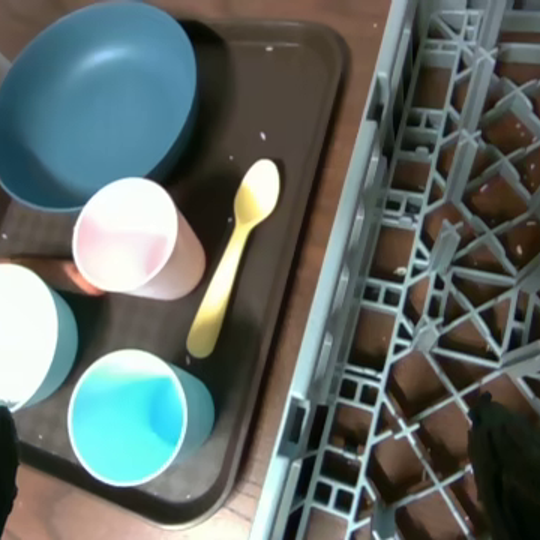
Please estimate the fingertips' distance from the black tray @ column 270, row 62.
15.4 inches
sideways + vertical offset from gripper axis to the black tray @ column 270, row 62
right 1.2 inches, up 2.3 inches
